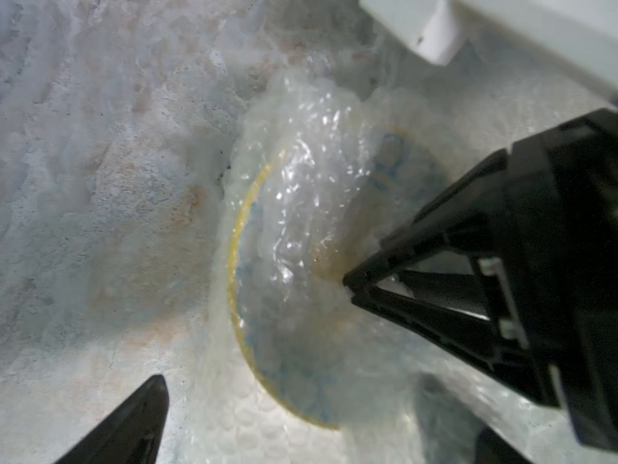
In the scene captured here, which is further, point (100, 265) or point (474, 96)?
point (474, 96)

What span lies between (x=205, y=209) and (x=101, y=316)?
0.281 ft

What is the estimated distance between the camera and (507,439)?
0.195 meters

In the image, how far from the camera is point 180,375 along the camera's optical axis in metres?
0.155

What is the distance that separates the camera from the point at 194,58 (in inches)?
6.09

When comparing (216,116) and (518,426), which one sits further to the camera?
(518,426)

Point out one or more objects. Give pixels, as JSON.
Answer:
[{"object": "bubble wrap", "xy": [304, 193]}]

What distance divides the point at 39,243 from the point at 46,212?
17mm

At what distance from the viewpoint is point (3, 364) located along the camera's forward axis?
0.139 metres

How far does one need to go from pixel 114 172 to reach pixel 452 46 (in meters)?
0.173

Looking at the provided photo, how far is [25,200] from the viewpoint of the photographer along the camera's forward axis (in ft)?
0.456

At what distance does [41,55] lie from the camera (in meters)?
0.140

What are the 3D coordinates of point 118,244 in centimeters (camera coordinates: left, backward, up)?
(11.4, -14.7, -0.7)

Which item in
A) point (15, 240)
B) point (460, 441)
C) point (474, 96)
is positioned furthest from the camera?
point (474, 96)

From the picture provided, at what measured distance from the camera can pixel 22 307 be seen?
139 mm

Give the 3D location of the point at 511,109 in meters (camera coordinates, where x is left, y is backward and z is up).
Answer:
(-0.143, -0.197, 0.081)

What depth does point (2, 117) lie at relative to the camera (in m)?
0.137

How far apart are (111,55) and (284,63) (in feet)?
0.339
